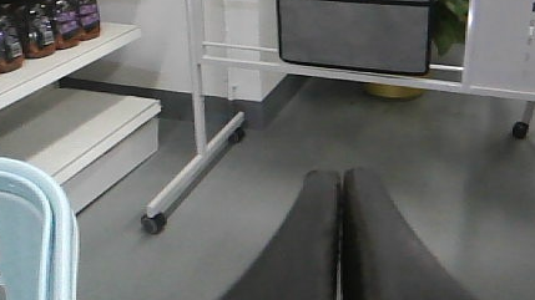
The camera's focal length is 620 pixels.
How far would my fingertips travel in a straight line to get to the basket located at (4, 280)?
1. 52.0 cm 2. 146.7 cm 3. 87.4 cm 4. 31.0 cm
4. 31.0 cm
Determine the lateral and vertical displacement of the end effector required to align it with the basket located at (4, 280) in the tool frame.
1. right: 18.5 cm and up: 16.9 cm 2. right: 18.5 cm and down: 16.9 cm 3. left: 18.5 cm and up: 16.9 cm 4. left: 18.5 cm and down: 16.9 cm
4. left: 18.5 cm and down: 16.9 cm
